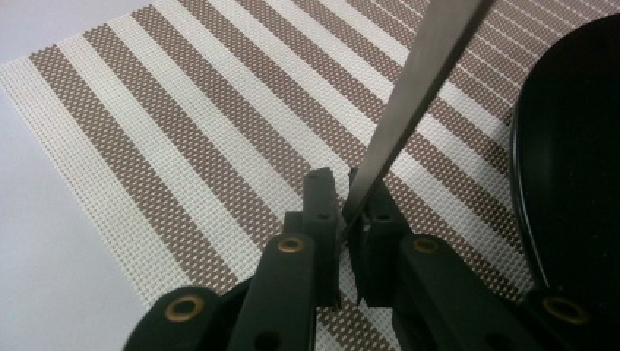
Roughly how far is the surface at column 543, row 212 from the surface at column 341, row 144 in the actual scene? [centimetres] -> 7.0 cm
So how far away from us is the striped mat @ column 183, row 132 in this picture? [centimetres] -> 12.4 cm
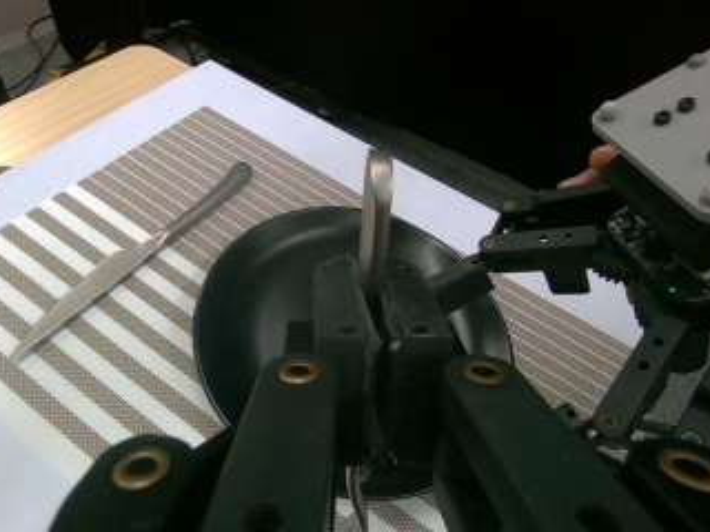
Roughly how far is the handle @ column 376, row 218 from the surface at column 282, row 262 in the actual scene? [centimetres] -> 26.4 cm
So how far away from us is the handle @ column 376, row 218 in this picture? [centimetres] -> 9.2 cm
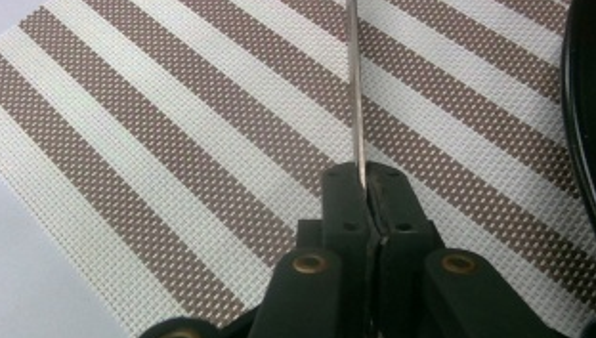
Roughly how far is the thin flat metal utensil @ column 354, row 58 from the surface at column 253, row 142 in the actual scene? [centimetres] -> 4.1 cm
So how far away from us is the thin flat metal utensil @ column 354, row 58 in this picture? [centimetres] -> 12.9 cm
